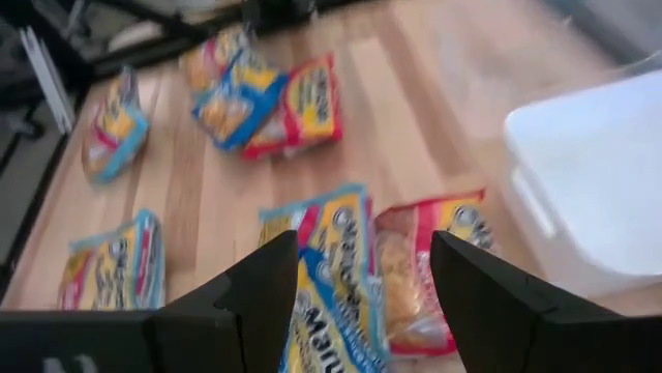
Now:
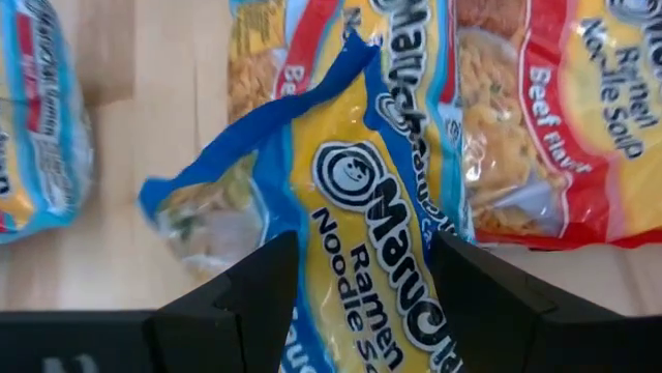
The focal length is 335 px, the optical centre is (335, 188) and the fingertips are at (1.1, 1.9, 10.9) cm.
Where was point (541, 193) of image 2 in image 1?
[428, 322]
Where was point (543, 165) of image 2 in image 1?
[427, 306]
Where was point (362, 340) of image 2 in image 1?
out of view
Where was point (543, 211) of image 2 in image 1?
[431, 333]
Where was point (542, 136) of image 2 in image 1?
[426, 290]
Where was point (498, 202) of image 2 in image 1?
[406, 328]
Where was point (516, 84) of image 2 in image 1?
[411, 261]
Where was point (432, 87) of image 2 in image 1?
[362, 268]
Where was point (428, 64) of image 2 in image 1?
[359, 257]
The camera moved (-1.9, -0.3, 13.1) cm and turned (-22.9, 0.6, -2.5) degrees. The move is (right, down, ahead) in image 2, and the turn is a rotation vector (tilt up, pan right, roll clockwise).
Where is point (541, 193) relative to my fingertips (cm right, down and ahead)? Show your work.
In image 1: (428, 322)
Lens distortion: small
Corrected for the turn = (428, 322) rotated by (22.9, -0.6, 2.5) degrees = (415, 185)
Disparity in x = 415 - 541 = -126 px
Pixels from centre = 415 - 335 = 80 px
Depth = (focal length * move right - pixels from centre * move ahead) / disparity = (335 * (-1.9) - 80 * 13.1) / (-126) = (-636.5 - 1048) / (-126) = -1684.5 / (-126) = 13.4 cm
Right of the camera = (x - centre x) * depth / focal length = (541 - 335) * 13.4 / 335 = 8.2 cm
Down from the camera = (y - centre y) * depth / focal length = (193 - 188) * 13.4 / 335 = 0.2 cm
Offset = (right, down, depth) - fingertips = (8.2, 0.2, 13.4) - (1.1, 1.9, 10.9) = (7.1, -1.7, 2.5) cm
Between the fingers? no
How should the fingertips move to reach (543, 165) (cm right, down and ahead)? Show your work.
In image 1: (427, 306)
Lens distortion: small
Corrected for the turn = (427, 306) rotated by (22.9, -0.6, 2.5) degrees = (416, 171)
Disparity in x = 416 - 543 = -127 px
Pixels from centre = 416 - 335 = 81 px
Depth = (focal length * move right - pixels from centre * move ahead) / disparity = (335 * (-1.9) - 81 * 13.1) / (-127) = (-636.5 - 1061.1) / (-127) = -1697.6 / (-127) = 13.4 cm
Right of the camera = (x - centre x) * depth / focal length = (543 - 335) * 13.4 / 335 = 8.3 cm
Down from the camera = (y - centre y) * depth / focal length = (165 - 188) * 13.4 / 335 = -0.9 cm
Offset = (right, down, depth) - fingertips = (8.3, -0.9, 13.4) - (1.1, 1.9, 10.9) = (7.2, -2.8, 2.5) cm
Between the fingers? no
